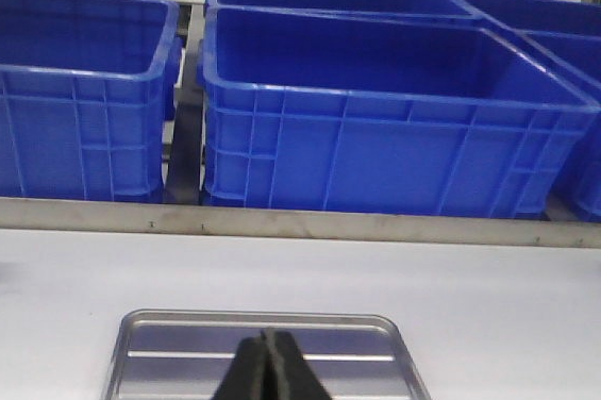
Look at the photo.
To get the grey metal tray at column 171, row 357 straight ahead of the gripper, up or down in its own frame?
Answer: down
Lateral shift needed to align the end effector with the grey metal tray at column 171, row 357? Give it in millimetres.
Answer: 73 millimetres left
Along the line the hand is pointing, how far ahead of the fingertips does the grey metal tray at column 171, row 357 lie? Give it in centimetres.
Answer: ~25.4 centimetres
